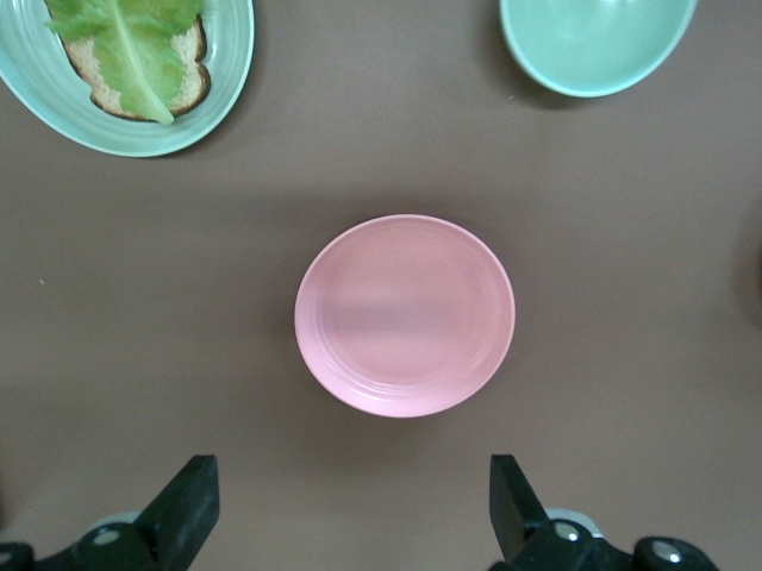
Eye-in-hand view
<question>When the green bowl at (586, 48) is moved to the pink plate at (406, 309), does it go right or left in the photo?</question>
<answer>Left.</answer>
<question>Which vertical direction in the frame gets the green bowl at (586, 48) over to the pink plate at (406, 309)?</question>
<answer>Down.</answer>
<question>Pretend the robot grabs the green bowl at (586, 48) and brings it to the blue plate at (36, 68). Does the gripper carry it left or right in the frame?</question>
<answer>Left.</answer>
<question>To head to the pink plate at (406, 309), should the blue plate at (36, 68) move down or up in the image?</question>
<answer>Down.</answer>
